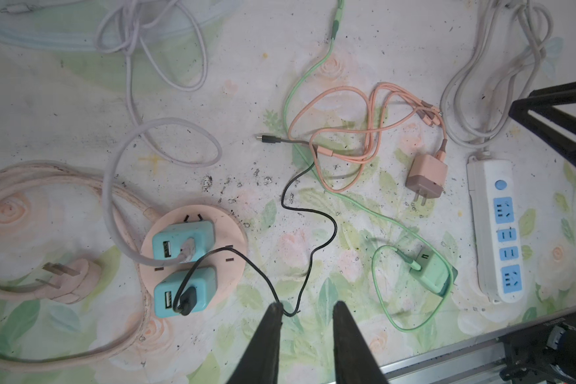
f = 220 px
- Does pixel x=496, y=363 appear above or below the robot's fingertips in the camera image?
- Below
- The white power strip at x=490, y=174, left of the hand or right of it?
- Right
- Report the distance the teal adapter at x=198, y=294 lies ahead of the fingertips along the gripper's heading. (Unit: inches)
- 2.7 in
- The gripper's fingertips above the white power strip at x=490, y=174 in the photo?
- No
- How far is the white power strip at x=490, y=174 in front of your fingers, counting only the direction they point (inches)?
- 8.9 in
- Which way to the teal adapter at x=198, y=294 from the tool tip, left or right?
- Left
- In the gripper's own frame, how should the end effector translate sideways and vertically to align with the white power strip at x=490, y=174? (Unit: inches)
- 10.4 in to the right, 1.4 in down
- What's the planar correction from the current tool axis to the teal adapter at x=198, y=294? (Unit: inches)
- 3.5 in to the left, 2.6 in down
